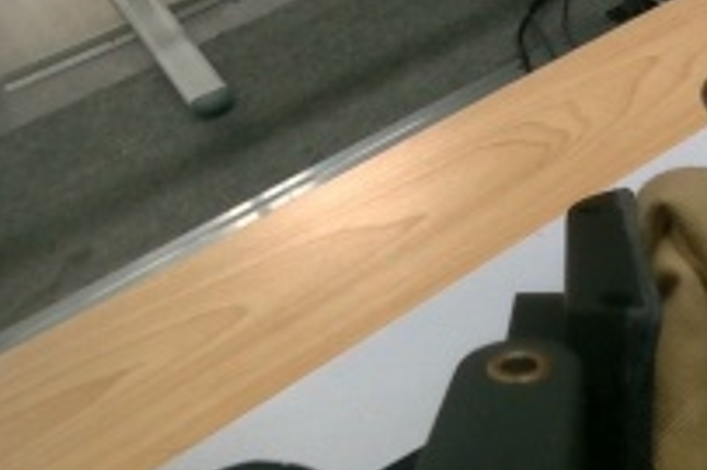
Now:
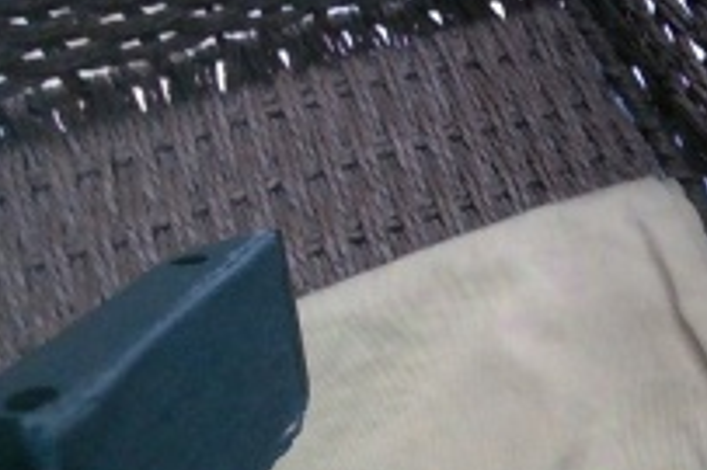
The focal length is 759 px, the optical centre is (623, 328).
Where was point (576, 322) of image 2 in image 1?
out of view
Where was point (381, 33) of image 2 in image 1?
out of view
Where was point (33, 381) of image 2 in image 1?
on the gripper
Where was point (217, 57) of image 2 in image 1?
out of view
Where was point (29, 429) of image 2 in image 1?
on the gripper
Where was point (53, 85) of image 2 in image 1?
out of view
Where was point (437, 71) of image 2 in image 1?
out of view
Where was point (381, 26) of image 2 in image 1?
out of view
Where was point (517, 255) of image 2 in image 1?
out of view
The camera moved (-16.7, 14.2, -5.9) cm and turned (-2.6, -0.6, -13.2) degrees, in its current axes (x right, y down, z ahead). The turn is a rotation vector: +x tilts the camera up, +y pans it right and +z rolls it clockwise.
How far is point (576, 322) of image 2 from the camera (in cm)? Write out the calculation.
In image 1: out of view, so can't triangulate
Estimated depth ≈ 20.7 cm
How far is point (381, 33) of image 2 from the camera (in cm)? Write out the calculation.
In image 1: out of view, so can't triangulate
Estimated depth ≈ 27.6 cm
